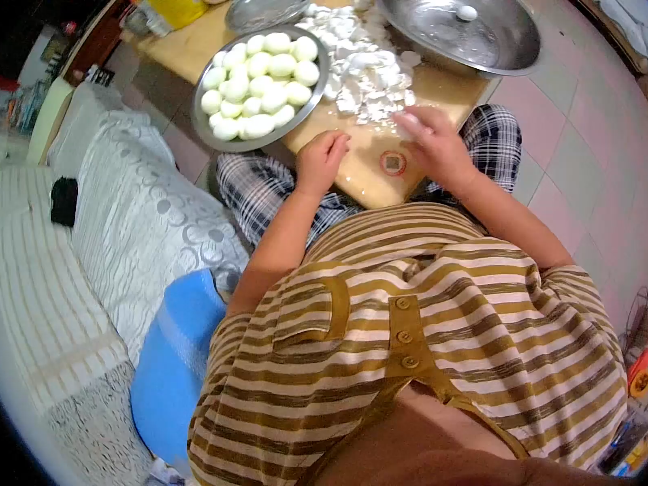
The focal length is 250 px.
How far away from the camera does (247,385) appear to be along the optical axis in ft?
0.607

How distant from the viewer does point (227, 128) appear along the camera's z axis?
1.288 ft

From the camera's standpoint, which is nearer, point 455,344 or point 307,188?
point 455,344

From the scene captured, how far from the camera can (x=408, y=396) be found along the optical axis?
14.0 cm

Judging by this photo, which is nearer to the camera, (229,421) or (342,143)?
(229,421)

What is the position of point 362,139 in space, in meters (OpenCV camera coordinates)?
(0.069, -0.187, 0.423)

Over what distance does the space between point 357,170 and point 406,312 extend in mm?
295

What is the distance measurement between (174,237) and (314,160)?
431 millimetres

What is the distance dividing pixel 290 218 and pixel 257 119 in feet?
0.607

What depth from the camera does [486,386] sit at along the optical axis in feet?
0.404

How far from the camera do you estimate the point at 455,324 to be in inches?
6.89

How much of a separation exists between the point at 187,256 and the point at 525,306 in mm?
653

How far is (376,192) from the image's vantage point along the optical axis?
429 millimetres

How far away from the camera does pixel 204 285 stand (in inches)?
20.81

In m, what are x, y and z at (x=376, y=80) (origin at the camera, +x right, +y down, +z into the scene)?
(0.089, -0.285, 0.367)

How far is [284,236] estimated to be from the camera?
39.0 cm

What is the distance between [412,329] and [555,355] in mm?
130

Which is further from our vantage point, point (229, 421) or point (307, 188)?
point (307, 188)

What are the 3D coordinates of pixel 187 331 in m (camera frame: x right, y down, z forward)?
(-0.272, 0.176, 0.419)

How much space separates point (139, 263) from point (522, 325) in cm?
84.2

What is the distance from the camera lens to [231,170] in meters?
0.408
